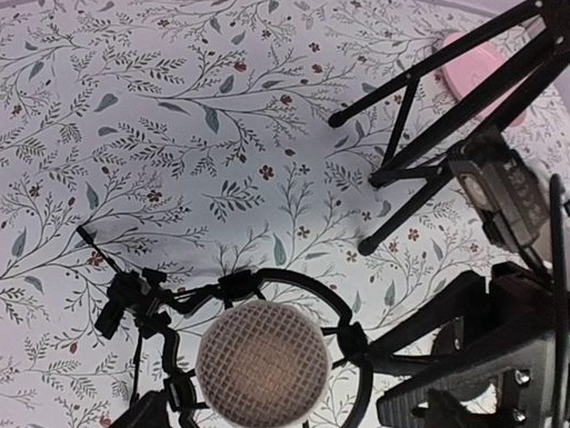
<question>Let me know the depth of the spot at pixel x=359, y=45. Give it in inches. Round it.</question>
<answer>21 in</answer>
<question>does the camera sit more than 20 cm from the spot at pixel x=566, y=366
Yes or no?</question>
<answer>no</answer>
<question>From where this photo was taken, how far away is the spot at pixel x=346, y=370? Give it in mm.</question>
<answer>386 mm</answer>
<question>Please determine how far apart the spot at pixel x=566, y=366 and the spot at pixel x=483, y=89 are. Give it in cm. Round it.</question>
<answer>23 cm</answer>
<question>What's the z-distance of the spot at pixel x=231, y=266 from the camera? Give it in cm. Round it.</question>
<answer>39 cm</answer>
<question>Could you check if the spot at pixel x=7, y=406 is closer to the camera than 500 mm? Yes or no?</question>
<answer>yes</answer>
